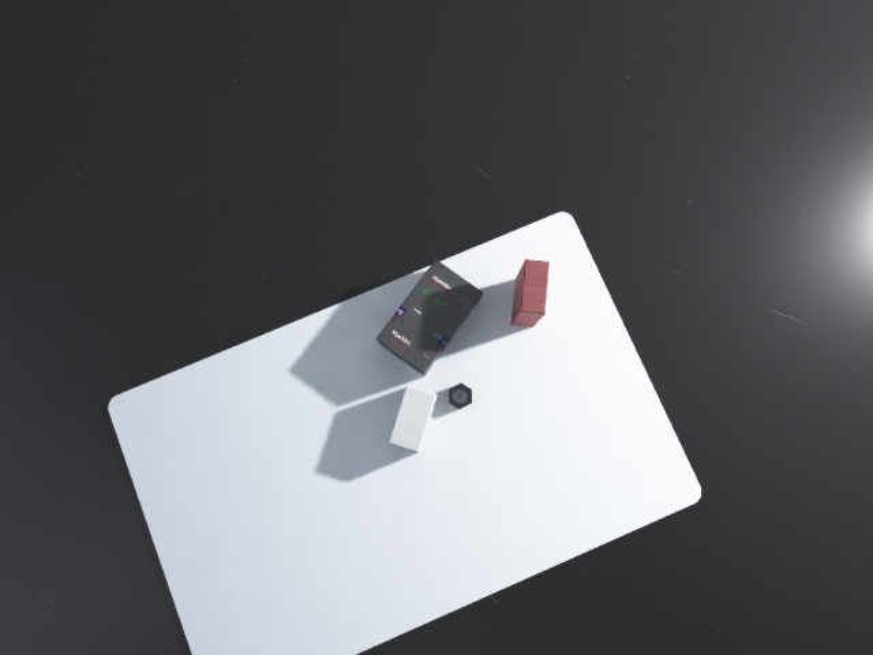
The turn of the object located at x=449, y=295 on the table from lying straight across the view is 54°.
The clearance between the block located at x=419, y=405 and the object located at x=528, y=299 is 3.5 inches.
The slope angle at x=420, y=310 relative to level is 0°.
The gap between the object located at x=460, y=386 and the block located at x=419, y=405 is 0.4 inches.
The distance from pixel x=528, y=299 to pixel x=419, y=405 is 4.8 inches.
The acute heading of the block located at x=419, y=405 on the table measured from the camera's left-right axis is 73°.
